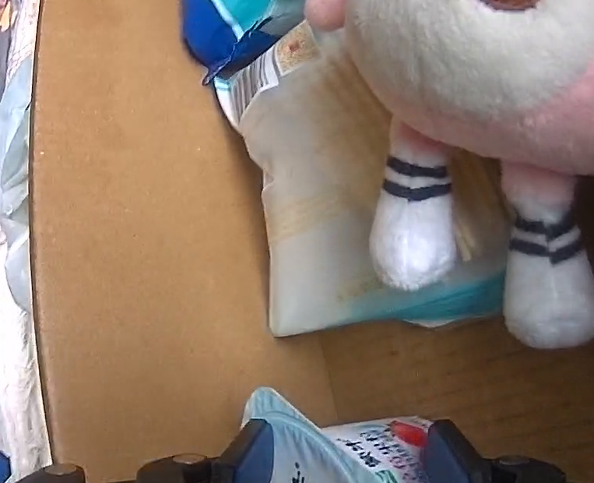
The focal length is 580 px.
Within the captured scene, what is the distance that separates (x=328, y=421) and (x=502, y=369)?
0.263 feet

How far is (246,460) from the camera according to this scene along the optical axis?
4.35 inches

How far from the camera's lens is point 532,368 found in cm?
16.1

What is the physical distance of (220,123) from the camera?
0.829 ft

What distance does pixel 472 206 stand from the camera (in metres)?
0.156

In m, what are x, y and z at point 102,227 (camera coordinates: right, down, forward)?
(-0.071, -0.006, 0.204)

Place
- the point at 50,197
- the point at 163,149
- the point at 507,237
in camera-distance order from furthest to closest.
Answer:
the point at 163,149 → the point at 50,197 → the point at 507,237

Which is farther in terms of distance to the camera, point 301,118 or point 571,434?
point 301,118

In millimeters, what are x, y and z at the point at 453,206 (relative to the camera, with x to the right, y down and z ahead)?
(43, -10, 159)

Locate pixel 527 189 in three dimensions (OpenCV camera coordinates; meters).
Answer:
(0.056, -0.014, 0.136)

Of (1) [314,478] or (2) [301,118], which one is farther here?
(2) [301,118]

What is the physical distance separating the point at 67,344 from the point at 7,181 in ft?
0.405

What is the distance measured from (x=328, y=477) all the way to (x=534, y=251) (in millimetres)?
76

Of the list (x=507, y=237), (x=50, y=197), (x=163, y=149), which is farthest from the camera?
(x=163, y=149)

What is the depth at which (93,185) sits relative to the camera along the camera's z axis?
20.7cm

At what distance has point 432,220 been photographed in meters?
0.154

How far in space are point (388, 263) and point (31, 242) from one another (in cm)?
12.2

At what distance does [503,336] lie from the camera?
6.72 inches

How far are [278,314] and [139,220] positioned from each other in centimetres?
6.3

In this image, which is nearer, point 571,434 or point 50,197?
point 571,434

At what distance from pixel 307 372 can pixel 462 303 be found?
80mm

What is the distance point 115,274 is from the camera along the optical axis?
0.200 meters

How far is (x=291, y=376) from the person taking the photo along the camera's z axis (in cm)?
22.3
